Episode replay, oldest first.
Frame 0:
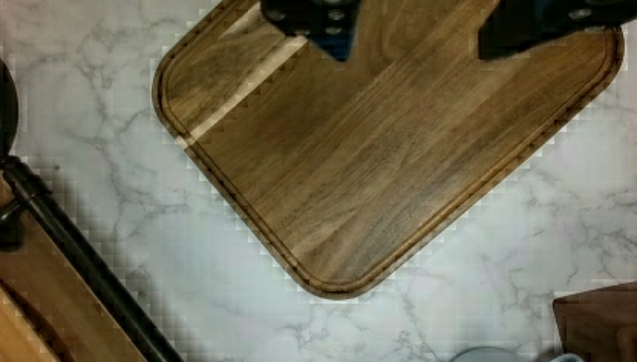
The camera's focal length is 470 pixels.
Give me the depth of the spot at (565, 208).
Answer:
44.5 centimeters
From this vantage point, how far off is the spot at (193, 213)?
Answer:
47.8 centimeters
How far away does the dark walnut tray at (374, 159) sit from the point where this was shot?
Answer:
44.8 centimeters
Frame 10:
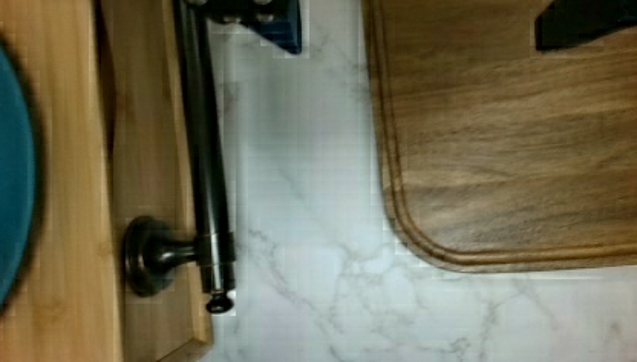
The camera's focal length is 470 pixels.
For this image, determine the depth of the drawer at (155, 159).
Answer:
33.4 centimeters
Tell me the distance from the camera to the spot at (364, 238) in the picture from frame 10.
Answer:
36.7 centimeters
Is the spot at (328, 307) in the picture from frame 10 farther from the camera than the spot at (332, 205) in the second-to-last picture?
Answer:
no
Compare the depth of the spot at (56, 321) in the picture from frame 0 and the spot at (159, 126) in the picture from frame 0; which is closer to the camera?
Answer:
the spot at (56, 321) in the picture from frame 0
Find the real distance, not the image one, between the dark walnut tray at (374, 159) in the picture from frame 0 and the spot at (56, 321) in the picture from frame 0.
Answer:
30.9 centimeters
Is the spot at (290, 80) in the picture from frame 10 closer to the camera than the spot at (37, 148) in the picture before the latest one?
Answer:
yes
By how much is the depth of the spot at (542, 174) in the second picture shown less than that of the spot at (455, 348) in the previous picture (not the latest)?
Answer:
11.5 centimeters
